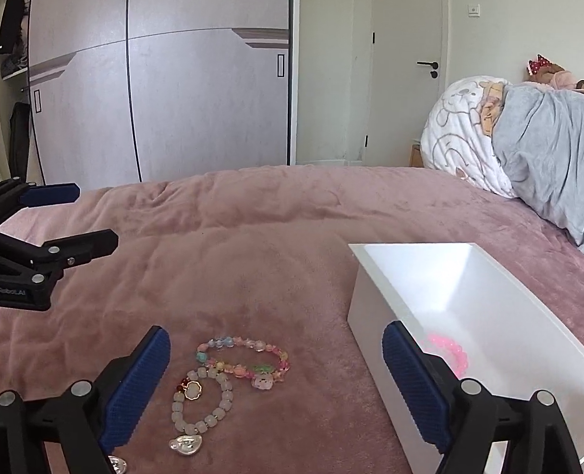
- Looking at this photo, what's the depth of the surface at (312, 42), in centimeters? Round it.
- 197 centimeters
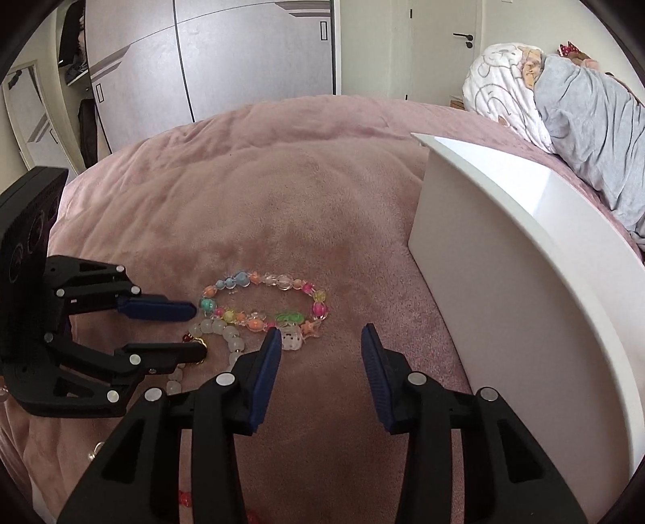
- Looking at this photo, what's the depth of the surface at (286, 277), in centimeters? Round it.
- 17 centimeters
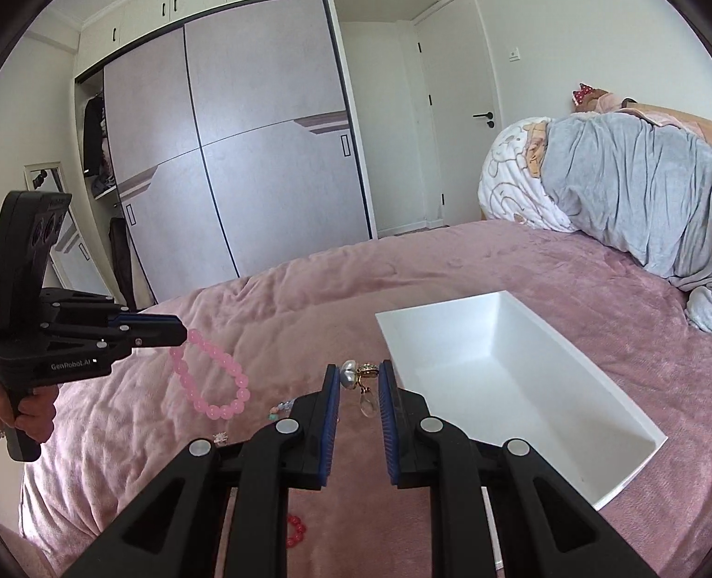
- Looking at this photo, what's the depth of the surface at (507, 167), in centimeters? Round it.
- 75 centimeters
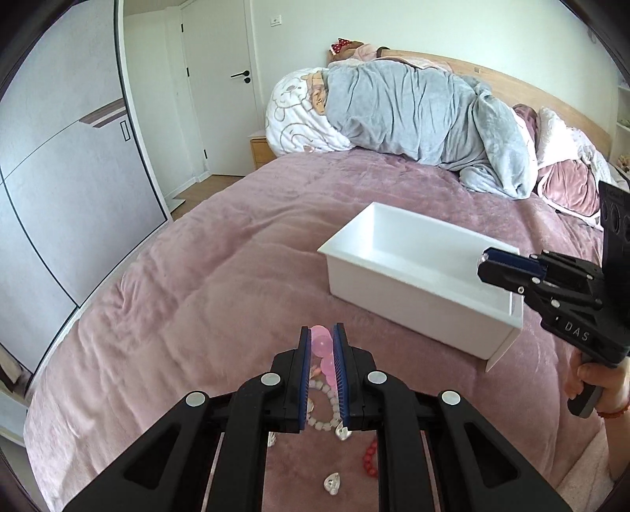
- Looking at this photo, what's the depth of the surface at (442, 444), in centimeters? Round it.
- 5 centimeters
